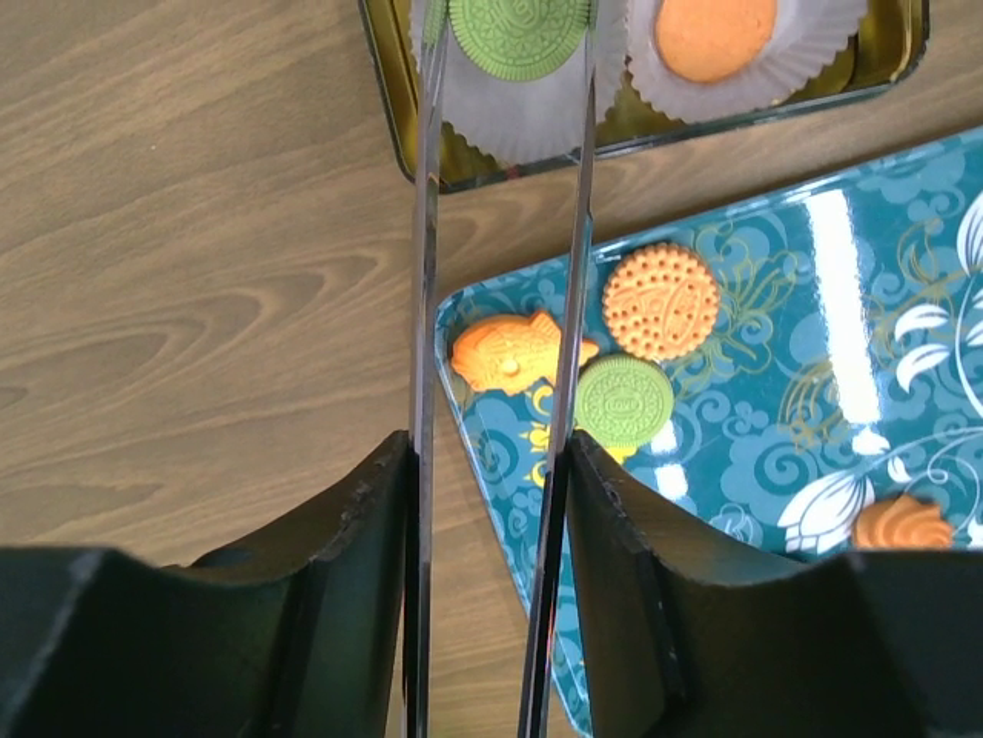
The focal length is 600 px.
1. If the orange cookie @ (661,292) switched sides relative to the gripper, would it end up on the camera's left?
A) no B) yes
B
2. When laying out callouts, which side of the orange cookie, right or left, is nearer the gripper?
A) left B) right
A
